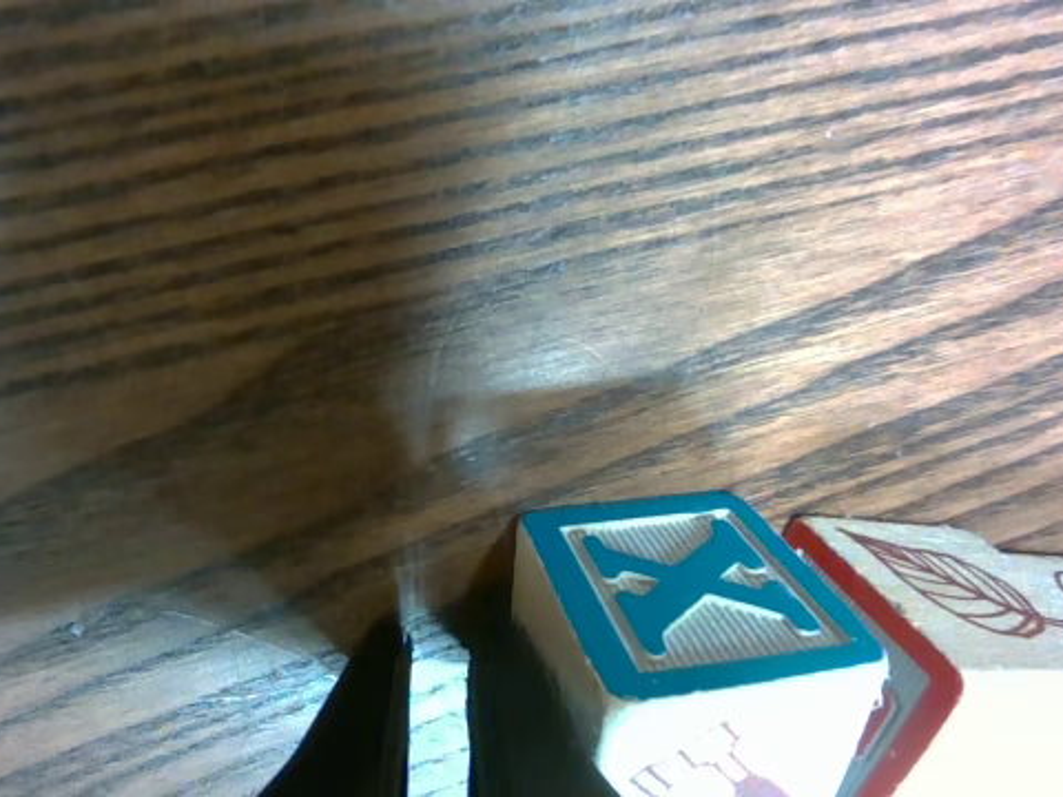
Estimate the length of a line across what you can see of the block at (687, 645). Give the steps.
True size ≈ 3.5 cm
Endpoints: (534, 645), (880, 645)
Apparent size = 880 - 534 = 346 px
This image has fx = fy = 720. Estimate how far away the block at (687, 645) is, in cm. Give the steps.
Depth = focal length × true size / apparent size = 720 × 3.5 / 346 = 7.3 cm
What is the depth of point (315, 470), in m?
0.082
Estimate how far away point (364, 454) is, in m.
0.082
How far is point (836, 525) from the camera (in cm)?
9.6
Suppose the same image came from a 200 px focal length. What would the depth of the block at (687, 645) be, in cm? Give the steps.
Depth = focal length × true size / apparent size = 200 × 3.5 / 346 = 2.0 cm
